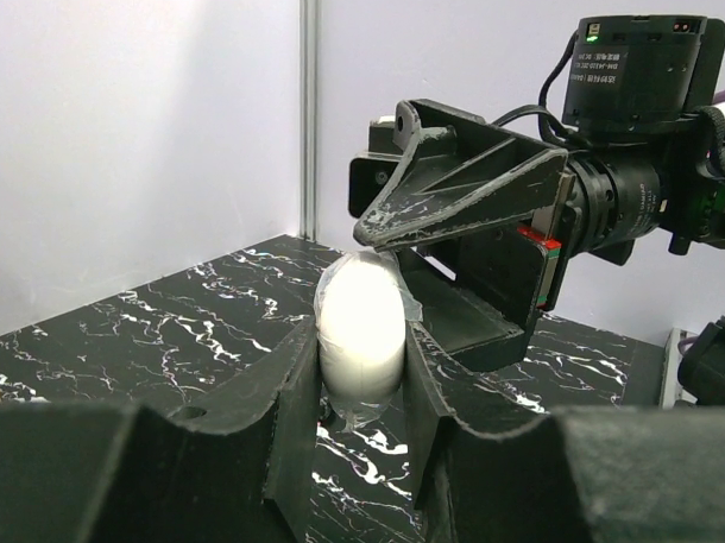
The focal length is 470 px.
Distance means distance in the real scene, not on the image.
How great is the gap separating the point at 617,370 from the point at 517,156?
53.8 centimetres

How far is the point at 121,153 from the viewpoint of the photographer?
0.681 m

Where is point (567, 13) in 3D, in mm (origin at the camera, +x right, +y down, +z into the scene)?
(295, -372, 658)

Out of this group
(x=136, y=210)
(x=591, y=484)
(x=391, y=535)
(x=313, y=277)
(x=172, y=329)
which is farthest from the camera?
(x=313, y=277)

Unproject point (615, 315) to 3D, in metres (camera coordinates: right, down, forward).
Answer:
(0.419, 0.073, 0.759)

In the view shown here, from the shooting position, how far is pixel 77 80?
1.991 ft

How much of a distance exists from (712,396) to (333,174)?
76.4cm

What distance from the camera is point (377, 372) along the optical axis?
0.396ft

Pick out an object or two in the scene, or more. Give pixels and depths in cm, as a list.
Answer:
- white charging case [360,320]: 12.2 cm

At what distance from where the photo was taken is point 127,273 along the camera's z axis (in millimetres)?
744

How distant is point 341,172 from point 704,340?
71.9 centimetres

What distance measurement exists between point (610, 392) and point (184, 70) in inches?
30.13

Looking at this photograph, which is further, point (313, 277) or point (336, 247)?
point (336, 247)

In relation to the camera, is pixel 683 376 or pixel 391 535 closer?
pixel 391 535

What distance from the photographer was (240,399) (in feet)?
0.274

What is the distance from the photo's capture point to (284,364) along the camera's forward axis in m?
0.104

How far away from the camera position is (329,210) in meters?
1.024

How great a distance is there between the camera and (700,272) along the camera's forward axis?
0.671 meters
